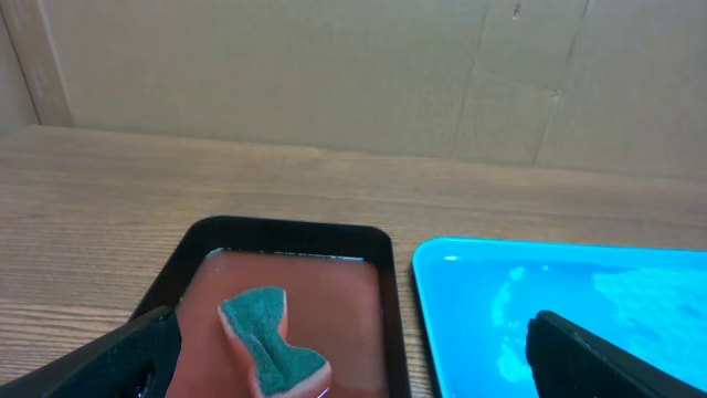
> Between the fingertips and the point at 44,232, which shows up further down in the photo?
the fingertips
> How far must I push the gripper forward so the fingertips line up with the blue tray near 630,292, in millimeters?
209 mm
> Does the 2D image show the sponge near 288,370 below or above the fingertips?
below
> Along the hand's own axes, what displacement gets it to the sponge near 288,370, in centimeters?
left by 4.1 cm, down by 12.5 cm, forward by 8.5 cm
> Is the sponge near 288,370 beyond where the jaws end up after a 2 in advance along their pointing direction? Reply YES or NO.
YES
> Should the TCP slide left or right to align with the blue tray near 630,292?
right
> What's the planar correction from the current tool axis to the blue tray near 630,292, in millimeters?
right by 277 mm, down by 168 mm
